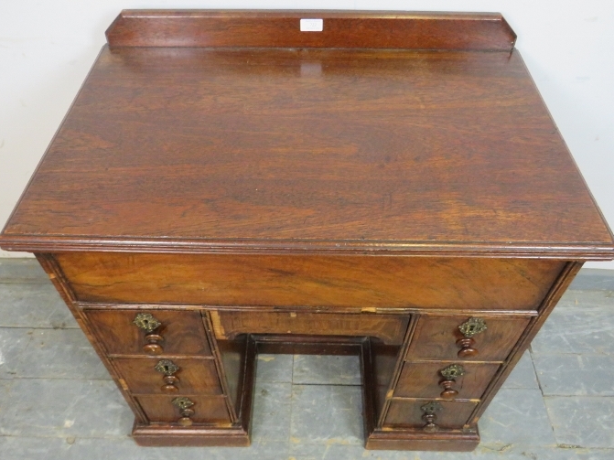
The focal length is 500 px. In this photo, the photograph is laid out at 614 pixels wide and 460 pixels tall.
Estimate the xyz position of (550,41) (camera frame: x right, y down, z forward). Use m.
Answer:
(0.53, -0.41, 1.08)

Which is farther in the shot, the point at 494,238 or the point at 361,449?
the point at 361,449

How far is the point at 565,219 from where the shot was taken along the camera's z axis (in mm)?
741

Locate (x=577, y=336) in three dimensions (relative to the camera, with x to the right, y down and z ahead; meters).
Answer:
(0.87, 0.34, 1.60)

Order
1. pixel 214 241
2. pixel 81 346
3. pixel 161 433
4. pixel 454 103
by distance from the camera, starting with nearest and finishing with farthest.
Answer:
1. pixel 214 241
2. pixel 454 103
3. pixel 161 433
4. pixel 81 346

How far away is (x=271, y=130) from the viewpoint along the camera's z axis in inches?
34.7

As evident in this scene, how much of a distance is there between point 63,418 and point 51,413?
39mm

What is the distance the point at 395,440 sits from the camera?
51.5 inches

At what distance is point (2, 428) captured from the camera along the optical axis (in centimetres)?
139

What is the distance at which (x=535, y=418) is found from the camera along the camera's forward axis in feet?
4.64

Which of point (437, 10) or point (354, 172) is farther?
point (437, 10)

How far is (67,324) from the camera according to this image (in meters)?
1.62

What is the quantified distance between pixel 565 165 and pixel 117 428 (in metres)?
1.29

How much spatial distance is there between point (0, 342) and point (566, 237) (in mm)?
1627

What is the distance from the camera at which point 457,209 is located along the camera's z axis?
2.46 feet

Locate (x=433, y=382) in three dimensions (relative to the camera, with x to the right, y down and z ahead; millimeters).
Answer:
(278, 336, 1100)

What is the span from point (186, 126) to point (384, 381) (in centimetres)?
76

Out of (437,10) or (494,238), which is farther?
(437,10)

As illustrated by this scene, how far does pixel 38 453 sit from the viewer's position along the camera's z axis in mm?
1344

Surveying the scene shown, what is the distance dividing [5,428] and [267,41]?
125 cm

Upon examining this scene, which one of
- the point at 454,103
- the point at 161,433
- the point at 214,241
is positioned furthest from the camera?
the point at 161,433

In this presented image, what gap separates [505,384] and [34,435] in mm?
1346

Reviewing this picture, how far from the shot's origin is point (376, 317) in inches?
37.9
